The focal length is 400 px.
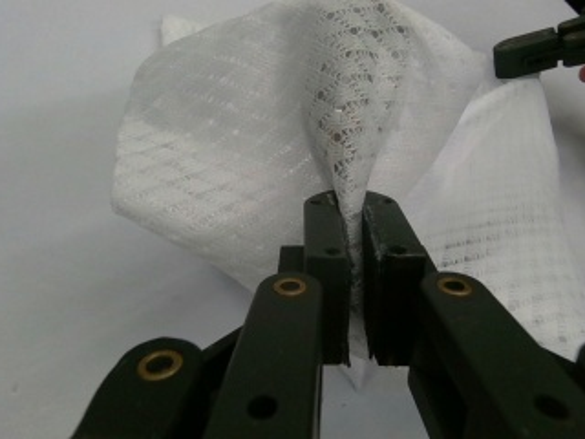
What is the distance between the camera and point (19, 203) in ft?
0.510

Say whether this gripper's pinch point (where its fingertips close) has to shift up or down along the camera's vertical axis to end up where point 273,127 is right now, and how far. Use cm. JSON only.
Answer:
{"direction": "up", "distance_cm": 3.8}

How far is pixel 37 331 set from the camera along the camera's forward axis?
13.8 centimetres

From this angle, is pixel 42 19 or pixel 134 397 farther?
pixel 42 19

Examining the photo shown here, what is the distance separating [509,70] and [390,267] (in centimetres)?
26.5

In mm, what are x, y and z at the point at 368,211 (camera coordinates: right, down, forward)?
(20, -2, 101)

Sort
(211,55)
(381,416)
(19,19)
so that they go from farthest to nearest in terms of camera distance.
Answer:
(19,19) > (381,416) > (211,55)

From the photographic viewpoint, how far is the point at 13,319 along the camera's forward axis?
138 millimetres

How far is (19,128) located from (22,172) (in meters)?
0.022

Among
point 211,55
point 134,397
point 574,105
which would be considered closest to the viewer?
point 134,397

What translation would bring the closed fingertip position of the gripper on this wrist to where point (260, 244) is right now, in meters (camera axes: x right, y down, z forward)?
(-0.024, 0.001, 0.014)

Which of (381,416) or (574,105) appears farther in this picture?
(574,105)

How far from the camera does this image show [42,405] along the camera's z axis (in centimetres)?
13.0

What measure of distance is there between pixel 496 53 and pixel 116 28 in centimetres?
24.7

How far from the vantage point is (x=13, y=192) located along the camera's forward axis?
6.16 inches

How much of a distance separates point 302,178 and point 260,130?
22mm

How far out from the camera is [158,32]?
21.9 cm

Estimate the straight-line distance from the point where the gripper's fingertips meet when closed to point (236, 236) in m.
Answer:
0.034

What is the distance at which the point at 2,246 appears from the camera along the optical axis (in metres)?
0.147

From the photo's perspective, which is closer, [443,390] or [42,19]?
[443,390]

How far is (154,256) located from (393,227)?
4.24 inches

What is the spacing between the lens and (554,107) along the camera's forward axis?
1.097 ft

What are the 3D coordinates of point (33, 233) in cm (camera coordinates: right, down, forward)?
(-9.8, 0.5, 15.2)

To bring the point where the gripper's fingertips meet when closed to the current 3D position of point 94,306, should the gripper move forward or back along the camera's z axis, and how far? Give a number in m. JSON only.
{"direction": "forward", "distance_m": 0.035}

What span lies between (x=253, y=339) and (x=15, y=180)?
0.479 ft

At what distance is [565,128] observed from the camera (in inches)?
12.76

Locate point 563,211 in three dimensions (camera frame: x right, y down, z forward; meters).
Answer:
(0.192, -0.006, 0.271)
